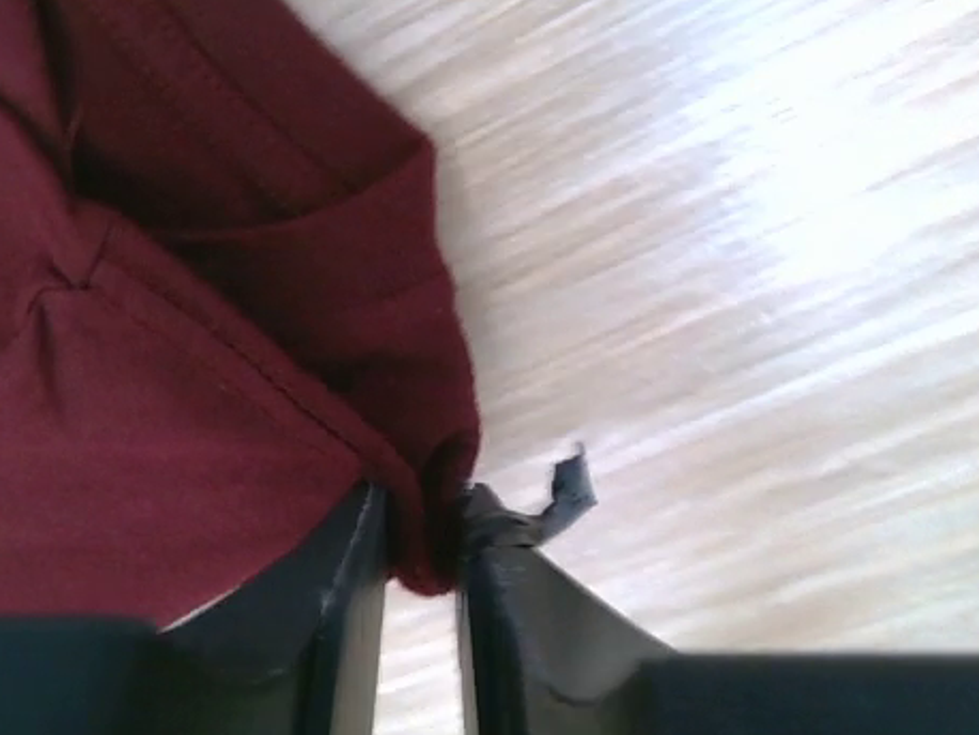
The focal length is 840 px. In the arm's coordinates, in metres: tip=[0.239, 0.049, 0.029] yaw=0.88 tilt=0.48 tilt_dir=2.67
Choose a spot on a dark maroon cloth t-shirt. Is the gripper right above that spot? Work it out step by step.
Dark maroon cloth t-shirt: pixel (99, 291)
Going straight down, the gripper lands at: (421, 485)
Error right in the picture ≈ -0.059 m
Error up in the picture ≈ 0.035 m
Picture right, in the arm's axes = (cos(yaw), sin(yaw)) = (cos(0.88), sin(0.88)) = (0.637, 0.771)
Picture up, in the arm's axes = (-sin(yaw), cos(yaw)) = (-0.771, 0.637)
Move = error right · picture right + error up · picture up = -0.059 · (0.637, 0.771) + 0.035 · (-0.771, 0.637) = (-0.065, -0.023) m
Target = tip + move = (0.239, 0.049) + (-0.065, -0.023) = (0.174, 0.026) m
Length of the move = √((-0.065)² + (-0.023)²) = 0.069 m
Lined up (within 0.02 m)? 0.069 ≥ 0.02, so no
